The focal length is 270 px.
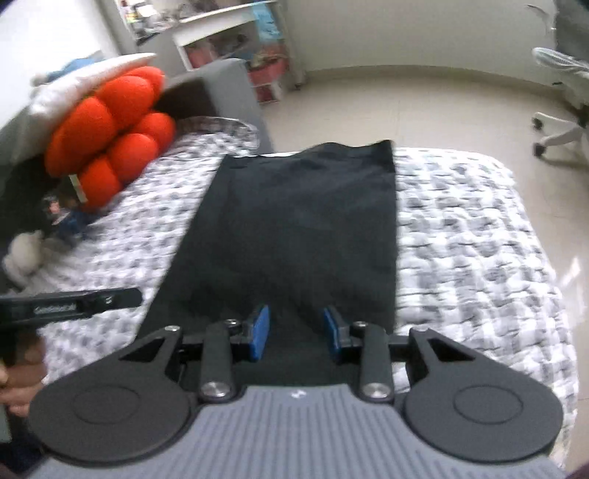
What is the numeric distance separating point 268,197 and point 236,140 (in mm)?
395

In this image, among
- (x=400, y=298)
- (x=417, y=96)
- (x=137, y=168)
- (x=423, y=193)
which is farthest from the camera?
(x=417, y=96)

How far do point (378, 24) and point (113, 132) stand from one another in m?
1.786

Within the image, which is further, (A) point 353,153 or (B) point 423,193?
(A) point 353,153

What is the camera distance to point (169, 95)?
0.581 metres

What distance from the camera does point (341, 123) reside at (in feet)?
4.243

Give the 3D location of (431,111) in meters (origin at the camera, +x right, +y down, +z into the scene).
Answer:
(0.712, -0.697, 1.182)

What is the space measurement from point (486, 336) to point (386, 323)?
8.2 cm

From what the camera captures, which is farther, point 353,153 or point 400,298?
point 353,153

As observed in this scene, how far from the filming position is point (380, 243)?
0.231 metres

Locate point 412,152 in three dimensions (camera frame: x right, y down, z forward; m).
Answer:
(0.155, -0.121, 0.325)

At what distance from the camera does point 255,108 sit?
0.715 m

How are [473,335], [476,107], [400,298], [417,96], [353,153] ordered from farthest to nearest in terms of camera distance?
1. [417,96]
2. [476,107]
3. [353,153]
4. [400,298]
5. [473,335]

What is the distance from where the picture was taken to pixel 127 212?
1.338 ft

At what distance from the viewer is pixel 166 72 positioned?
97.4cm

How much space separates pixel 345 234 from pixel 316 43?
1.982 meters

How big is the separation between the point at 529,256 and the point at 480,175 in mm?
118

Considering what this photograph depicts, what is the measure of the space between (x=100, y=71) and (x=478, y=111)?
5.317 feet

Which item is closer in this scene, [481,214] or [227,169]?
[481,214]

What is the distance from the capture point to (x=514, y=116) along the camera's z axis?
100.5cm

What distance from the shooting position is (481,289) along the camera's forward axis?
18.5 centimetres

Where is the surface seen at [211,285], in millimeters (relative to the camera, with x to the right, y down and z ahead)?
(-77, 38, 240)

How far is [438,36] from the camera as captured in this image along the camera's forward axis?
1.235 meters
